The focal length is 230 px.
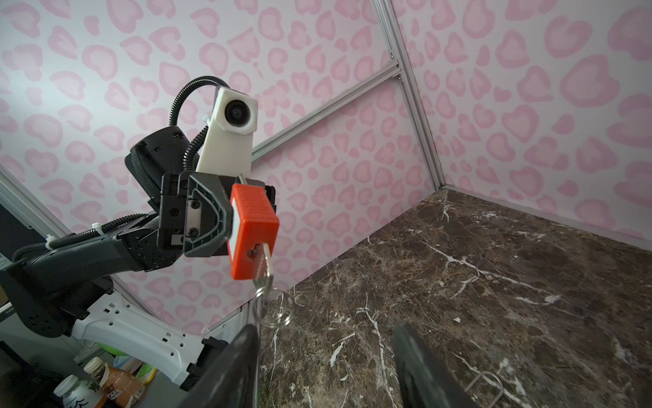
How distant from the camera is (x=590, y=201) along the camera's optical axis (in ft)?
1.407

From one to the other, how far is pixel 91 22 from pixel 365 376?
918mm

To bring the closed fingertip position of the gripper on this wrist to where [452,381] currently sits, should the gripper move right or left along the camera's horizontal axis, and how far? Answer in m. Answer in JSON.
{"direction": "right", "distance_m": 0.037}

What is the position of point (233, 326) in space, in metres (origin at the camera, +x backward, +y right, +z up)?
(-0.713, -0.283, -0.354)

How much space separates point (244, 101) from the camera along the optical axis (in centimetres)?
20.2

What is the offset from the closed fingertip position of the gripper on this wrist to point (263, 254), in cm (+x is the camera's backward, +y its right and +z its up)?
(-3.1, -3.3, 2.5)

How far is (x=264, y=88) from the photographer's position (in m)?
0.639

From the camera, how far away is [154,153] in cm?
24.5

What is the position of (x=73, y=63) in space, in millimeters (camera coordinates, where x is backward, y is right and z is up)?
(-532, -585, 309)

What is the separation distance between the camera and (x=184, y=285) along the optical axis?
28.26 inches

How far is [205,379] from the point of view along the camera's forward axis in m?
0.066

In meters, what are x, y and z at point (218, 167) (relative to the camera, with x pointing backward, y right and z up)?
(-0.215, -0.100, 0.033)

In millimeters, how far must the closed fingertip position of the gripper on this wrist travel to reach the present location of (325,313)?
521

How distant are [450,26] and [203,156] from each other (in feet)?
1.975

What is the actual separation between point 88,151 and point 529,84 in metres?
0.997

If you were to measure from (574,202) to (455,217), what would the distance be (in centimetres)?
22.2

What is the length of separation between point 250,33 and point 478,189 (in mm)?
755

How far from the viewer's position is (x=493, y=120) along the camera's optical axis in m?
0.532

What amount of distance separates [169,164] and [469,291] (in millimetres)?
525

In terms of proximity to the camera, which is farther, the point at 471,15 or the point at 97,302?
the point at 471,15

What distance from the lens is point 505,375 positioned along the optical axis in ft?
1.047

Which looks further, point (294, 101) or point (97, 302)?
point (294, 101)

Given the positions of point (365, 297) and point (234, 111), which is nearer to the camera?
point (234, 111)

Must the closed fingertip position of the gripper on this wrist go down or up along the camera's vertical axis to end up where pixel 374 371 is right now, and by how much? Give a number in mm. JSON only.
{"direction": "down", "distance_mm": 228}

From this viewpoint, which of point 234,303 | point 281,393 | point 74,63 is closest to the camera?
point 281,393

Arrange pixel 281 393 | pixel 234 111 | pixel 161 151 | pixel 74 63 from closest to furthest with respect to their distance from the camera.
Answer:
pixel 234 111, pixel 161 151, pixel 281 393, pixel 74 63

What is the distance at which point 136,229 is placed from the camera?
28.6 cm
